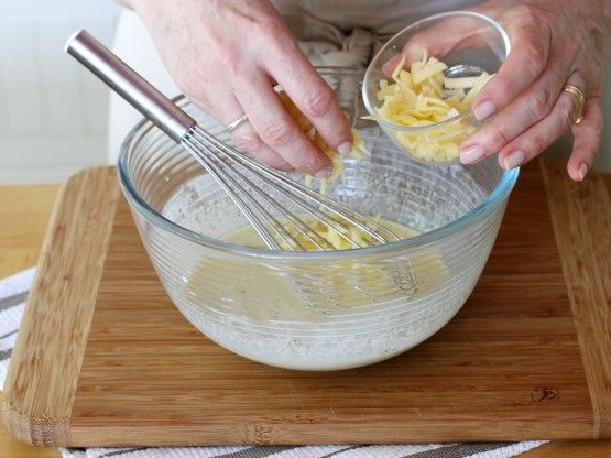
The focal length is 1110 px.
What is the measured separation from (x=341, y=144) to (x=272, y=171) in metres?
0.06

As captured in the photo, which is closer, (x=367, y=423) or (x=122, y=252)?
(x=367, y=423)

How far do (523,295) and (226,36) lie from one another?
371mm

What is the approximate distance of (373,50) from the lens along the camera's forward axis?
1249mm

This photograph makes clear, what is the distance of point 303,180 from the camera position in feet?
3.60

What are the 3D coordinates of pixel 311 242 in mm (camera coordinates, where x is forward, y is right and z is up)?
(979, 5, -12)

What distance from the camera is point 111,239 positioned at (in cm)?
114

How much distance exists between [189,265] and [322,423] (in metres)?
0.17

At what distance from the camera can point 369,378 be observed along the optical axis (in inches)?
37.2

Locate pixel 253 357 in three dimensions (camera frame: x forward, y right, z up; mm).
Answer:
(928, -43, -108)

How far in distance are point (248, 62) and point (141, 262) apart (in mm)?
284

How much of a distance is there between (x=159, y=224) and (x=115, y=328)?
181mm

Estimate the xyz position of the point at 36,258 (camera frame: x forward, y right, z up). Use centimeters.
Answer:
(116, -28, -3)

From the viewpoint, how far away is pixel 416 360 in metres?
0.96

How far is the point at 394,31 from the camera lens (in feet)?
4.08

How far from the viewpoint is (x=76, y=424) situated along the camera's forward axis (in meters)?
0.91

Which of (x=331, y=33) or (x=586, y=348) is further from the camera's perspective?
(x=331, y=33)

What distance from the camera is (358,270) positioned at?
2.75 feet

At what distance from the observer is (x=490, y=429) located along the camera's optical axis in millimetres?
897

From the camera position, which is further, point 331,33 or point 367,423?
point 331,33

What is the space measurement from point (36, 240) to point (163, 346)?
274 millimetres
